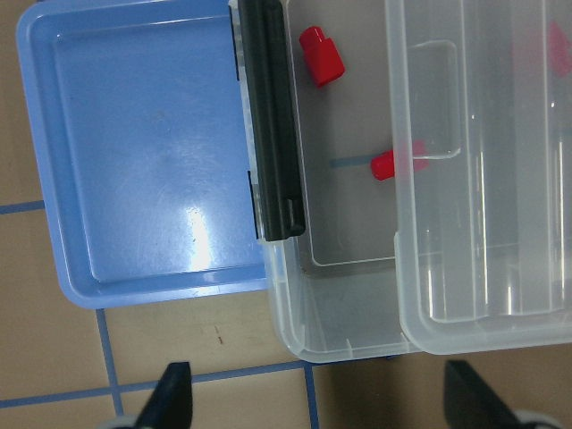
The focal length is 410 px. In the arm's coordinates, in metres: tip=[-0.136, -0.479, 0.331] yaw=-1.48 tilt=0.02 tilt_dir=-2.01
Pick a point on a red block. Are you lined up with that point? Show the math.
Red block: at (323, 58)
Spot straight below the gripper: (294, 232)
Error right in the image ≈ 0.030 m
Error up in the image ≈ 0.189 m
Image right, in the arm's axes = (cos(yaw), sin(yaw)) = (cos(-1.48), sin(-1.48)) = (0.091, -0.996)
Image up, in the arm's axes = (-sin(yaw), cos(yaw)) = (0.996, 0.091)
Move = error right × image right + error up × image up = 0.030 × (0.091, -0.996) + 0.189 × (0.996, 0.091) = (0.191, -0.013) m
New position = tip + move = (-0.136, -0.479) + (0.191, -0.013) = (0.055, -0.492) m
Length of the move = √(0.191² + (-0.013)²) = 0.191 m
Lined up (within 0.02 m)? 0.191 ≥ 0.02, so no
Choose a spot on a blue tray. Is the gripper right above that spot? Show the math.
Blue tray: at (131, 85)
Spot straight below the gripper: (294, 232)
Error right in the image ≈ -0.180 m
Error up in the image ≈ 0.169 m
Image right, in the arm's axes = (cos(yaw), sin(yaw)) = (cos(-1.48), sin(-1.48)) = (0.091, -0.996)
Image up, in the arm's axes = (-sin(yaw), cos(yaw)) = (0.996, 0.091)
Move = error right × image right + error up × image up = -0.180 × (0.091, -0.996) + 0.169 × (0.996, 0.091) = (0.152, 0.195) m
New position = tip + move = (-0.136, -0.479) + (0.152, 0.195) = (0.016, -0.284) m
Length of the move = √(0.152² + 0.195²) = 0.247 m
Lined up (within 0.02 m)? 0.247 ≥ 0.02, so no
